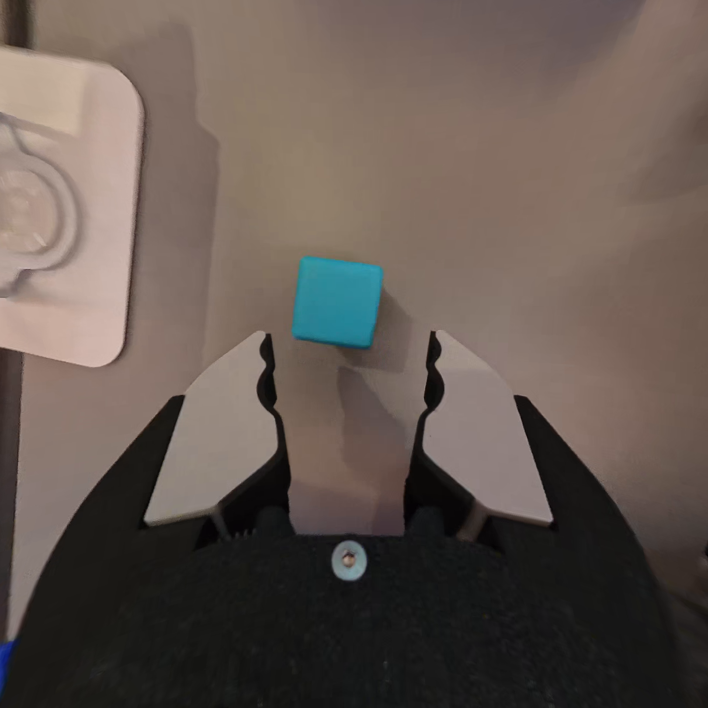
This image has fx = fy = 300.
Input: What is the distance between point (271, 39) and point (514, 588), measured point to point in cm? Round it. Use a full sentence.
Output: The 3D distance between point (271, 39) and point (514, 588) comes to 31cm.
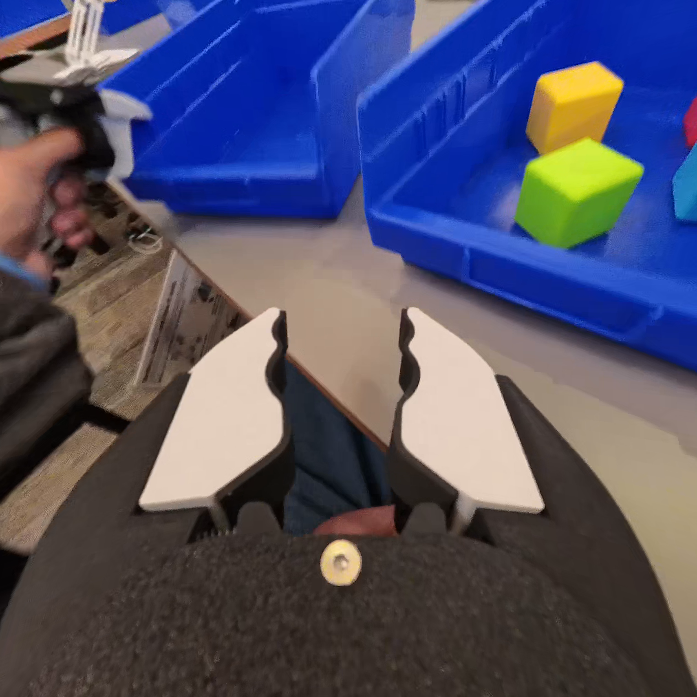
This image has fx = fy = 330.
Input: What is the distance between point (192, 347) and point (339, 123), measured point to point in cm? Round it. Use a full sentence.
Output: The 3D distance between point (192, 347) and point (339, 123) comes to 48cm.
